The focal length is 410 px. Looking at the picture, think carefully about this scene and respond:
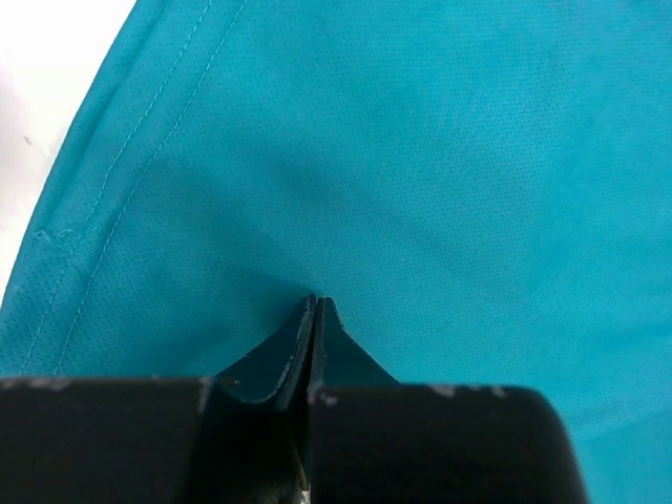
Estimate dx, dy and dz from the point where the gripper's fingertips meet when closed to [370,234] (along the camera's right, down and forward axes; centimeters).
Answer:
(1.8, -2.5, 0.0)

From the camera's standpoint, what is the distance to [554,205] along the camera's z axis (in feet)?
0.557

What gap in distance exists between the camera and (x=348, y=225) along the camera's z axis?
0.147m

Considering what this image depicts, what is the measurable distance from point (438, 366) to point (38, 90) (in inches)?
6.49

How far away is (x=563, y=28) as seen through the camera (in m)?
0.152

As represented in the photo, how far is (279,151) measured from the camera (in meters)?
0.134

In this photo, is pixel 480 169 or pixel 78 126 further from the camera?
pixel 480 169

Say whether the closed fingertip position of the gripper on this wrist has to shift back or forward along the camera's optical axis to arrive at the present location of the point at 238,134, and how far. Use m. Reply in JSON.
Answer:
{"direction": "back", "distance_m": 0.020}

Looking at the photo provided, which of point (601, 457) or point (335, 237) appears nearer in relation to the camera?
point (335, 237)

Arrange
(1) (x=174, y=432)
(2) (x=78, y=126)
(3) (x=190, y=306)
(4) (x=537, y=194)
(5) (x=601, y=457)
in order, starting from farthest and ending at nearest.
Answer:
(5) (x=601, y=457) → (4) (x=537, y=194) → (3) (x=190, y=306) → (2) (x=78, y=126) → (1) (x=174, y=432)

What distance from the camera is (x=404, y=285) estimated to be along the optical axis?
15.8 centimetres

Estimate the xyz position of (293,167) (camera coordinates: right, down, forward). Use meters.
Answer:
(-0.013, -0.030, 0.137)

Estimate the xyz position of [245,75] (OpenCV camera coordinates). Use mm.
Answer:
(-27, -56, 126)

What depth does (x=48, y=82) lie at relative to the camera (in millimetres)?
113

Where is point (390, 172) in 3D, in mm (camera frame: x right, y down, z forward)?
(20, -30, 147)

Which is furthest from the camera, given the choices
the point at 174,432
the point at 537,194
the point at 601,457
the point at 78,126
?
the point at 601,457

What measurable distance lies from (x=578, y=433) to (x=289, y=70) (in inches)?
8.24

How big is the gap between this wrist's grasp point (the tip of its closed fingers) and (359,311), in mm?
16

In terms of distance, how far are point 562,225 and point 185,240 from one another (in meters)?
0.150

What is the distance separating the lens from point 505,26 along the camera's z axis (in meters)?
0.146

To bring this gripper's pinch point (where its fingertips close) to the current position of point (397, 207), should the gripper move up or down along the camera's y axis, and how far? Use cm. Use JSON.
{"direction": "up", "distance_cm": 3.5}

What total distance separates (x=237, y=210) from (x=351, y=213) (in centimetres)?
3.9

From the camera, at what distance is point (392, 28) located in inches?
5.32

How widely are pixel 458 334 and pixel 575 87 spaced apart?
0.108 meters

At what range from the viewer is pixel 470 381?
0.579 feet

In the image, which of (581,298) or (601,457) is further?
(601,457)

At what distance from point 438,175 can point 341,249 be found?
0.148ft
